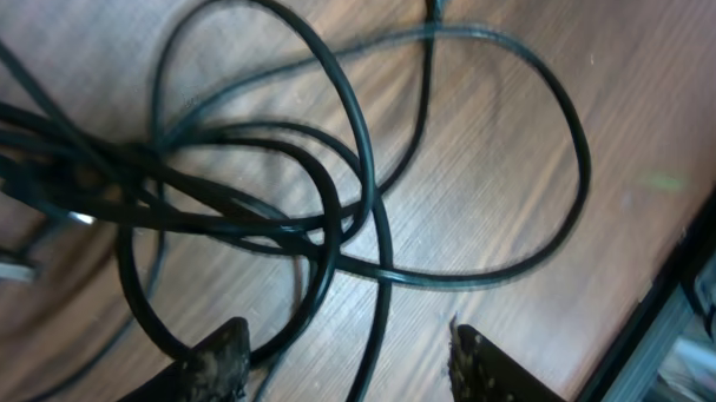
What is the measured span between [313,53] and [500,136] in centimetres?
11.9

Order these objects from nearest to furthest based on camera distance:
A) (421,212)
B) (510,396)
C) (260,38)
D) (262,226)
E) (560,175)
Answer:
(510,396) < (262,226) < (260,38) < (421,212) < (560,175)

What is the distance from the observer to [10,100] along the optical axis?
118 millimetres

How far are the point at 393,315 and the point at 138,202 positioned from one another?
0.462ft

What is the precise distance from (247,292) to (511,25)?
0.618 feet

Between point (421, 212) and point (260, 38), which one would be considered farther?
point (421, 212)

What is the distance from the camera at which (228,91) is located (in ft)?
0.48

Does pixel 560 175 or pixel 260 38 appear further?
pixel 560 175

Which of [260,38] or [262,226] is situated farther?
[260,38]

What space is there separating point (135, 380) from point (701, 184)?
1.478 feet

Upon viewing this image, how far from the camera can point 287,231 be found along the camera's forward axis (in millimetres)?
100

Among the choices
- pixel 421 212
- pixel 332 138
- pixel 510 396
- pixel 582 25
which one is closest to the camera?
pixel 510 396

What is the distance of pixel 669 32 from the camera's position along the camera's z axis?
26.5cm

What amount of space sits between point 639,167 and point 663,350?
17.9 cm

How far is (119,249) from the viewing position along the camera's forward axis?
139mm

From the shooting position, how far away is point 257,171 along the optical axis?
15.9 cm

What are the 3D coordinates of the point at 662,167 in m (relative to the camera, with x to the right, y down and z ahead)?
(0.244, -0.027, 0.305)

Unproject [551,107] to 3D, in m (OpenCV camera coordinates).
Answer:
(0.116, -0.056, 0.230)

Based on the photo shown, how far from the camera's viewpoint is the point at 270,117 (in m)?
0.16

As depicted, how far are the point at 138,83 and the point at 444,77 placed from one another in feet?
0.44

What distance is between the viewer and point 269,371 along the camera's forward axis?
0.18 m

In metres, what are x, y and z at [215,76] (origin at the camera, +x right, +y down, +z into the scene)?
(-0.053, -0.047, 0.143)

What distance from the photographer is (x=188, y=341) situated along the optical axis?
163 millimetres
